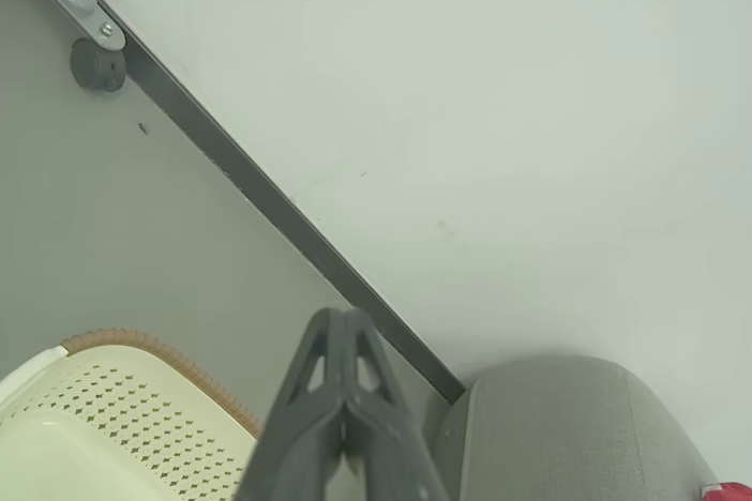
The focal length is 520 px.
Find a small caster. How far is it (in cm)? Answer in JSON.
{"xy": [99, 65], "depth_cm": 60.3}
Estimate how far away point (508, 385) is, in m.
0.783
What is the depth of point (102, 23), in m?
0.597
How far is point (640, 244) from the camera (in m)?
0.663
